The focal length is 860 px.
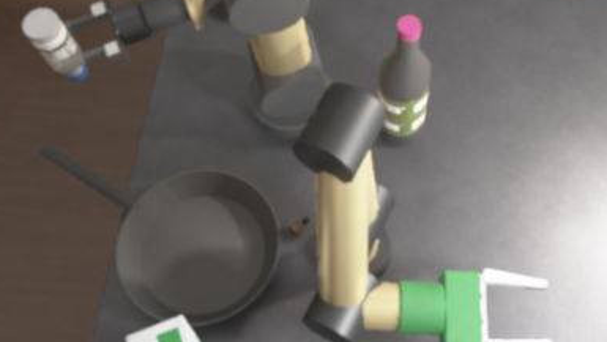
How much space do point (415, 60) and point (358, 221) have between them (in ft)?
0.948

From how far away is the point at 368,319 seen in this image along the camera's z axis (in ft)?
3.674

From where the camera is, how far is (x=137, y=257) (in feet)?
4.390

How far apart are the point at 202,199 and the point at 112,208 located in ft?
2.590

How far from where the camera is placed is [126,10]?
45.39 inches

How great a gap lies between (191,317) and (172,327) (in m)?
0.136

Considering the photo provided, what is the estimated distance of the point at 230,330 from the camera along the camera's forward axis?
1295 mm

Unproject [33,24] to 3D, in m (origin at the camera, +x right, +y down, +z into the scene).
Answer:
(-0.340, -0.187, 1.110)

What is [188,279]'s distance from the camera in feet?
4.349

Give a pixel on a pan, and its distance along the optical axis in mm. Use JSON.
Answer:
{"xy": [189, 241], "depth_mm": 1350}

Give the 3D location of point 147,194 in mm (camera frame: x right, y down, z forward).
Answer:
(-235, 34, 1342)

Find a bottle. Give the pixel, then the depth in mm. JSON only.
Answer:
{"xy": [52, 41], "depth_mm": 1118}

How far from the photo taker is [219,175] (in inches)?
53.26

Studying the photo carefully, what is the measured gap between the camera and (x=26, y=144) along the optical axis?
2.192m

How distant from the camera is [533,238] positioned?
1322 mm

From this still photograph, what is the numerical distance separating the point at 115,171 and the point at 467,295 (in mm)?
1222
